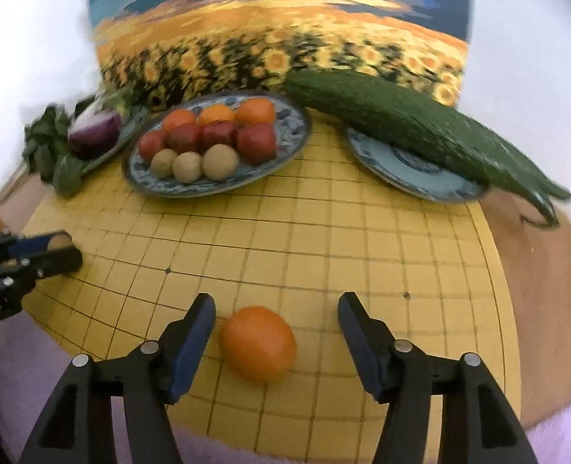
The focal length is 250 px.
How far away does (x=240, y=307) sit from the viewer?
0.127 m

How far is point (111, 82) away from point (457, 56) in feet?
1.508

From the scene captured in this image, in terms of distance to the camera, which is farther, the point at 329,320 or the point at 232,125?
the point at 232,125

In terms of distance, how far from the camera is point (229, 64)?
241mm

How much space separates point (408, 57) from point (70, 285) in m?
0.376

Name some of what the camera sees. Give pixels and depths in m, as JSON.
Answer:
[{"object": "long green cucumber", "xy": [421, 134], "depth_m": 0.160}, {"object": "orange", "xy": [258, 343], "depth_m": 0.094}, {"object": "blue plate", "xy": [400, 174], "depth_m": 0.180}]

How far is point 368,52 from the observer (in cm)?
20.7

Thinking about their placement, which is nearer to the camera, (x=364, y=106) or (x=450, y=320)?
(x=450, y=320)

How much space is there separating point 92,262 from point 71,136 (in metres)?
0.145

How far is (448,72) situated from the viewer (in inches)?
7.68

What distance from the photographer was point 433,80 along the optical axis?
0.209m

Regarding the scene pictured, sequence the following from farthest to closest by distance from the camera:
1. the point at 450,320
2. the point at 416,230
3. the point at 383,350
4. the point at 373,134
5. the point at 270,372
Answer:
the point at 373,134
the point at 416,230
the point at 450,320
the point at 270,372
the point at 383,350

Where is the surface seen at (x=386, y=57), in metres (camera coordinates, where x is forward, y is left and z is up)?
(0.206, -0.110, 0.187)

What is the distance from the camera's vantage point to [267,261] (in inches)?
5.64

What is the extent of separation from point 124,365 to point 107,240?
13.0 centimetres

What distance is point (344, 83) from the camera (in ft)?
0.596

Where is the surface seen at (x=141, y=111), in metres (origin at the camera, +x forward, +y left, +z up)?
(0.266, 0.190, 0.160)

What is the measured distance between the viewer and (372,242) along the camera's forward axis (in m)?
0.148
